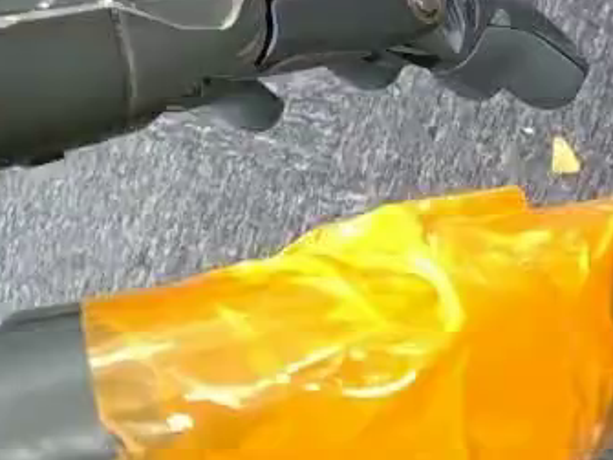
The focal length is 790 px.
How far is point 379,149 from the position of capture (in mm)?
687

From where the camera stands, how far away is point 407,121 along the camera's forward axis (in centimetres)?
67.8

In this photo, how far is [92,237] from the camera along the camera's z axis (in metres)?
0.862

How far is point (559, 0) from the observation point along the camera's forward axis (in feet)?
2.015

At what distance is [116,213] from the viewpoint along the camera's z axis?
84.9 centimetres

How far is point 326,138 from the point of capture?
720 millimetres

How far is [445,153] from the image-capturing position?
0.652 m

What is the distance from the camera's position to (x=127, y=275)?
828 millimetres

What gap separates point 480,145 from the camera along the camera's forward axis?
2.088 feet

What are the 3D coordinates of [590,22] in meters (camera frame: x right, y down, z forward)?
(0.221, -0.160, 0.598)
